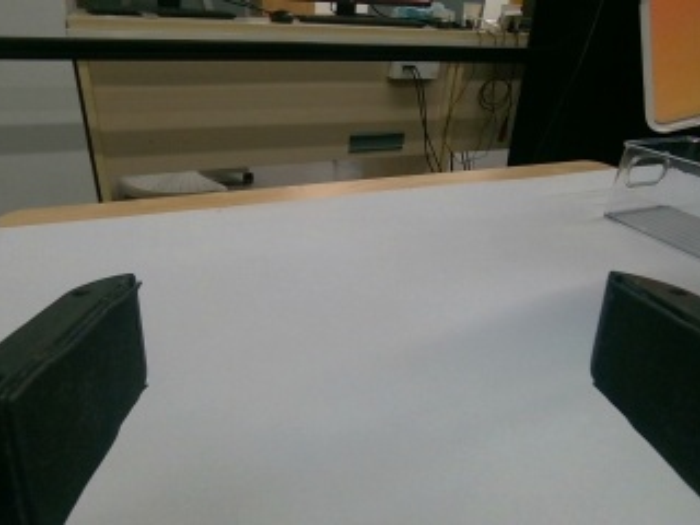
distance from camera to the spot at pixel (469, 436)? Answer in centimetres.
22.0 centimetres.

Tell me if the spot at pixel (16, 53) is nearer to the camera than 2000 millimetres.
Yes.

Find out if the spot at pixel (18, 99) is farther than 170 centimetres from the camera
No.

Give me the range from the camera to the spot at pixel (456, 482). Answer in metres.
0.197 metres.

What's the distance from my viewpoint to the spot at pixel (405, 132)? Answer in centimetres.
166.8 centimetres.

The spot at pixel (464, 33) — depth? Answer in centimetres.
153.9 centimetres.

